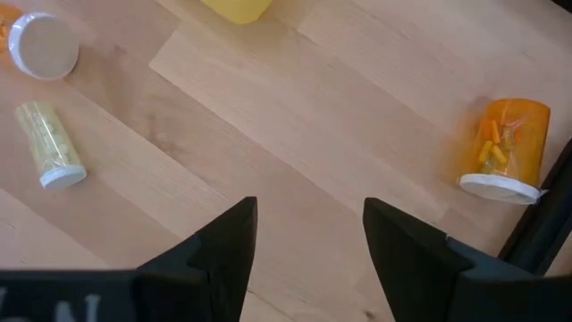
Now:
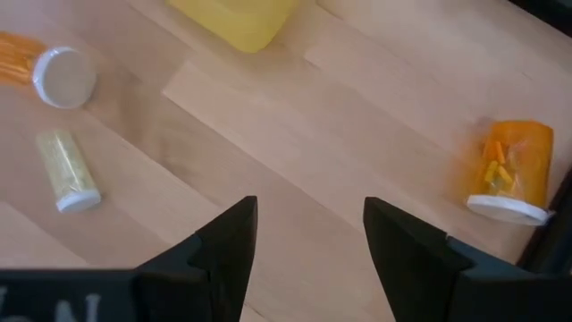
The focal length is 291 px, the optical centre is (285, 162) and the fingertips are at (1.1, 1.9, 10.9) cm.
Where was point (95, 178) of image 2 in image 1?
[80, 153]
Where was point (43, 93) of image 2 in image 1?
[20, 61]
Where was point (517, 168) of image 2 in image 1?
[511, 147]
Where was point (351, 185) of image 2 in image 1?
[350, 167]
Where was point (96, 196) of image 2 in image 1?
[81, 172]
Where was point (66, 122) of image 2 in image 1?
[48, 95]
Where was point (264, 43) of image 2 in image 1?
[257, 13]
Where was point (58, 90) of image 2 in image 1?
[37, 60]
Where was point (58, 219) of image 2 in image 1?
[42, 195]
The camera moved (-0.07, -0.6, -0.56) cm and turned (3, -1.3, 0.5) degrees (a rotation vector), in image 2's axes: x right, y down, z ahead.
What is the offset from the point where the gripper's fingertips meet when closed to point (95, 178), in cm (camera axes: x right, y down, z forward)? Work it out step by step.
In image 1: (80, 153)
Lens distortion: small
Corrected for the turn = (80, 153) rotated by (-3, 1.3, -0.5) degrees = (90, 170)
Disparity in y = 170 - 178 = -8 px, too small to triangulate
Depth ≈ 23.6 cm
Right of the camera ≈ -15.6 cm
Down from the camera ≈ 1.3 cm
From the fingertips = (right, down, depth) - fingertips = (-15.6, 1.3, 23.6) - (1.1, 1.9, 10.9) = (-16.7, -0.6, 12.7) cm
Would closing now pinch that exact spot? no
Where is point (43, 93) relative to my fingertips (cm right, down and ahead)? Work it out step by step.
In image 1: (20, 61)
Lens distortion: small
Corrected for the turn = (20, 61) rotated by (-3, 1.3, -0.5) degrees = (35, 82)
Disparity in y = 82 - 93 = -11 px
Pixels from centre = 82 - 162 = -80 px
Depth = (focal length · move down - pixels from centre · move ahead) / disparity = (291 · (-0.6) - (-80) · (-0.56)) / (-11) = (-174.6 - 44.8) / (-11) = -219.4 / (-11) = 19.9 cm
Right of the camera ≈ -16.8 cm
Down from the camera ≈ -4.8 cm
From the fingertips = (right, down, depth) - fingertips = (-16.8, -4.8, 19.9) - (1.1, 1.9, 10.9) = (-17.9, -6.7, 9.0) cm
Would closing now pinch that exact spot? no
